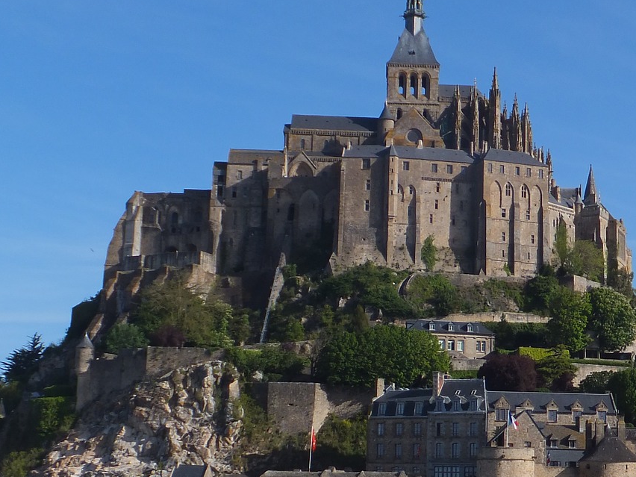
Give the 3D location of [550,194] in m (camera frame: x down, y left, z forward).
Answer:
(-3.07, -16.12, 76.46)

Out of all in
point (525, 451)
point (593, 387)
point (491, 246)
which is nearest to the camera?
point (525, 451)

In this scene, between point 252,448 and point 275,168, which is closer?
point 252,448

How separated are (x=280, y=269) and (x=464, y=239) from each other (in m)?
12.6

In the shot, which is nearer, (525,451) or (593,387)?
(525,451)

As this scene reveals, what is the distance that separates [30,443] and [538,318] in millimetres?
31028

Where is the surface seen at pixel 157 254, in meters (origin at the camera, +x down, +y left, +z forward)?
(1.14, 10.98, 77.88)

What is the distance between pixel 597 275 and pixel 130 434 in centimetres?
3364

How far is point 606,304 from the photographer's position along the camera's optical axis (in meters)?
66.6

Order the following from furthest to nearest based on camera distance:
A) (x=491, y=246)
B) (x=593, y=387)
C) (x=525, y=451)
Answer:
(x=491, y=246), (x=593, y=387), (x=525, y=451)

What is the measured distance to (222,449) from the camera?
5701 centimetres

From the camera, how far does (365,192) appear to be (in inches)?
2949

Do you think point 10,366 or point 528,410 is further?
point 10,366

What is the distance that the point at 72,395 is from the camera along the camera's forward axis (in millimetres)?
65459

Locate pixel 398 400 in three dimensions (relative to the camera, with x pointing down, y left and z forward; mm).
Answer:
(8279, -4137, 56354)

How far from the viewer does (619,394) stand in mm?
59488

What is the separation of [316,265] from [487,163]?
13265 millimetres

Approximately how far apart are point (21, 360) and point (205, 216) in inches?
617

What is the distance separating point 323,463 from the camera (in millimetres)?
56468

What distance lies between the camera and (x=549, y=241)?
74.4m

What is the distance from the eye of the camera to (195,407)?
58.3 m

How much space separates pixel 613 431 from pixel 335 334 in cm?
1718

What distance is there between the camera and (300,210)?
7741cm
